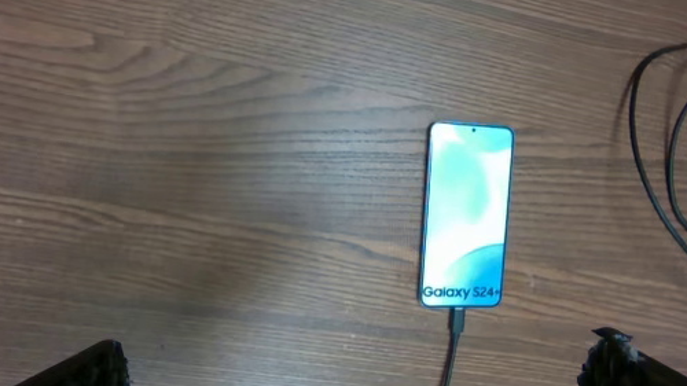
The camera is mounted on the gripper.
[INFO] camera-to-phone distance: 15.0 inches
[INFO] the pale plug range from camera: Pale plug not found
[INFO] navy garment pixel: No navy garment in this image
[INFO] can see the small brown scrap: N
